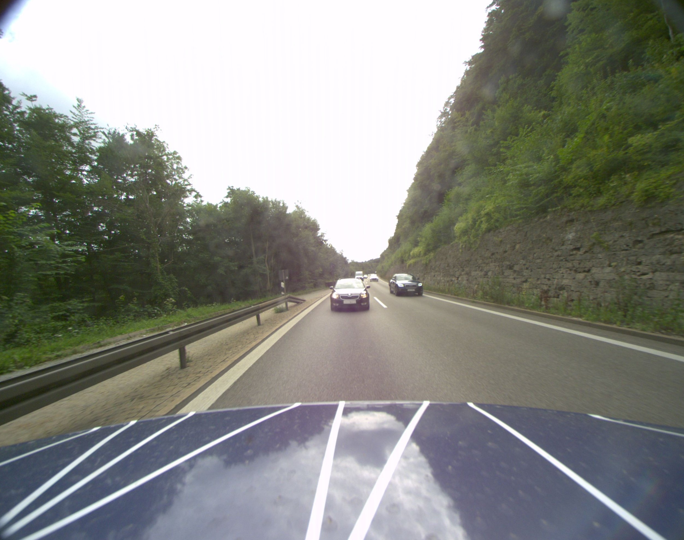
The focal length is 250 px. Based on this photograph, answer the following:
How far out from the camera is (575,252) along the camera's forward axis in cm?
859

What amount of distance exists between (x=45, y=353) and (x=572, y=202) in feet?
59.0

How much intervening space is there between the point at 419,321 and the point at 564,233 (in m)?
6.31

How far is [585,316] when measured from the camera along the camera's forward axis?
7093mm

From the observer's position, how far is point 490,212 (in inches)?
581

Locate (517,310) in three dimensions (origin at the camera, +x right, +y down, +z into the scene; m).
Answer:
(6.79, 1.58, 9.62)

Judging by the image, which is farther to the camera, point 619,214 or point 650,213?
point 619,214

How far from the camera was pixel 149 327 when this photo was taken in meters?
11.2

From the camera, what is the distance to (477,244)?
1561 centimetres

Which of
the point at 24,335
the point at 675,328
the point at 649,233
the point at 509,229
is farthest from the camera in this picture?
the point at 509,229

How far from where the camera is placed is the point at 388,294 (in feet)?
64.3

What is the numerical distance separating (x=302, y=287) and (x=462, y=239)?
22.7 m

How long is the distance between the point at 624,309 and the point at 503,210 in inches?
356

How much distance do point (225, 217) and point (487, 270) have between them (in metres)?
21.7

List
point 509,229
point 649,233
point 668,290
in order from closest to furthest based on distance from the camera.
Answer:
point 668,290, point 649,233, point 509,229

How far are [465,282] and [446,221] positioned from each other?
10053mm

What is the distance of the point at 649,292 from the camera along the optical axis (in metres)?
6.17

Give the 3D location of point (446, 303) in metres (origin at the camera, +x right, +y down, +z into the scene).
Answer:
(5.47, 1.80, 13.04)

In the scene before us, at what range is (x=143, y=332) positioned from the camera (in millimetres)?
10471

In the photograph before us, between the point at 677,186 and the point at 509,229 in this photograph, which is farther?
the point at 509,229

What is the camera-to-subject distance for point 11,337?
8.29m

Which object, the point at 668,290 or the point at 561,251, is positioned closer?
the point at 668,290

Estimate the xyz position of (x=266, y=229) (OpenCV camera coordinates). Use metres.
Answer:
(-8.38, -4.39, 27.72)
